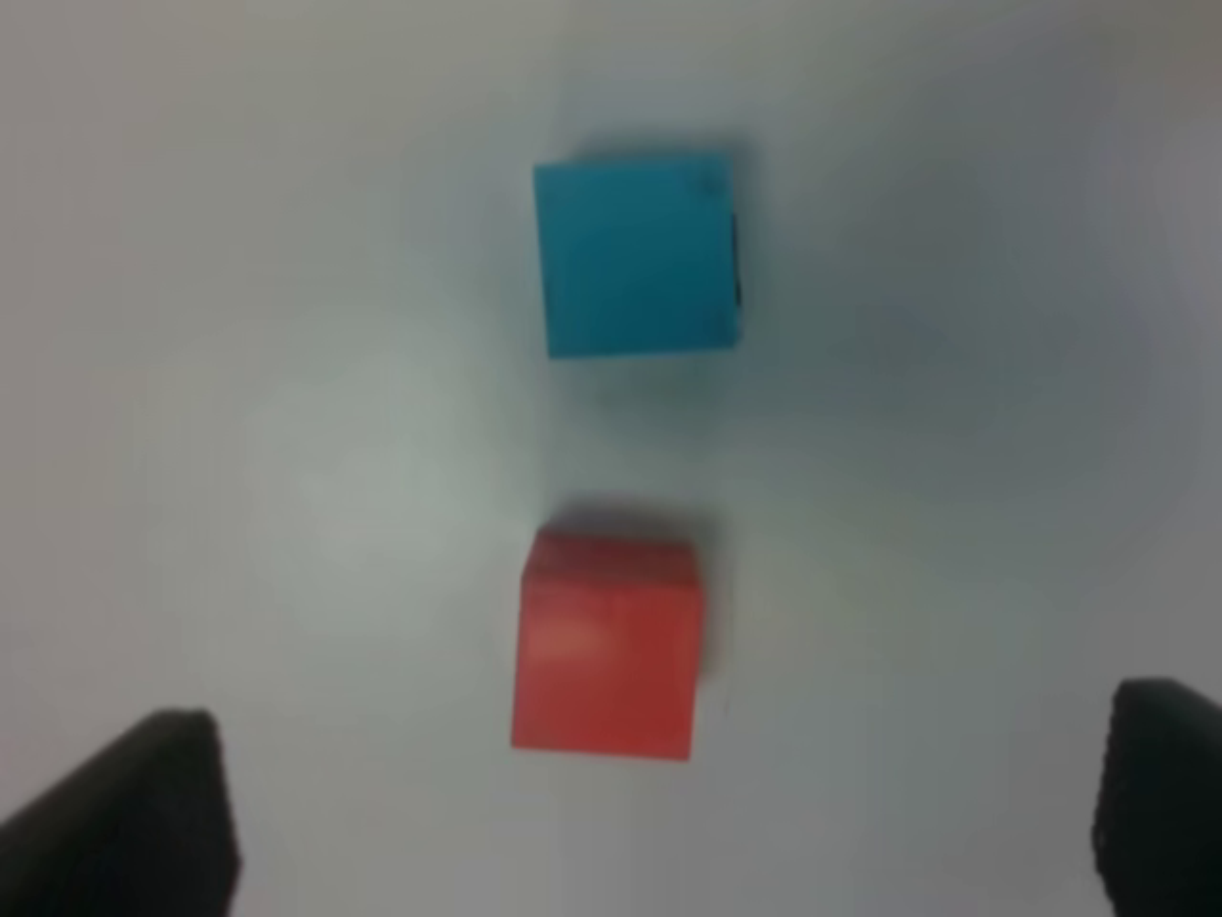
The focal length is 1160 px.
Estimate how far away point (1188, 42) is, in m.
0.274
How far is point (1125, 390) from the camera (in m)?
0.284
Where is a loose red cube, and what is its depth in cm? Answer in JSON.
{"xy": [606, 646], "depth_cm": 25.3}
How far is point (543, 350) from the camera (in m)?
0.282
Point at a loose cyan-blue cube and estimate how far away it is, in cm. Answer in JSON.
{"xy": [638, 255], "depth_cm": 23.9}
